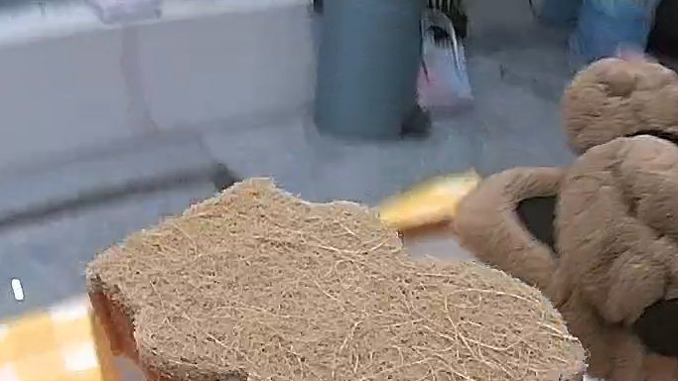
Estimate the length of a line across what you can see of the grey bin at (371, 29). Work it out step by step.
Real span ~ 23.6 cm
Opposite edges: (318, 44), (420, 55)
Span in the image = sqrt((420 - 318)**2 + (55 - 44)**2) = 103 px
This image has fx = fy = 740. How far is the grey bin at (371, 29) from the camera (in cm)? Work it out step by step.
Distance from the camera = focal length * real span / span in the image = 740 * 23.6 / 103 = 169.6 cm
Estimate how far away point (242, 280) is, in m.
0.150
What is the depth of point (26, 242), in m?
1.273
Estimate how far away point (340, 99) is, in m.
1.693
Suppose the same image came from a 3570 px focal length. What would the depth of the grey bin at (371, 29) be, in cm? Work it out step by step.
Distance from the camera = focal length * real span / span in the image = 3570 * 23.6 / 103 = 818.0 cm
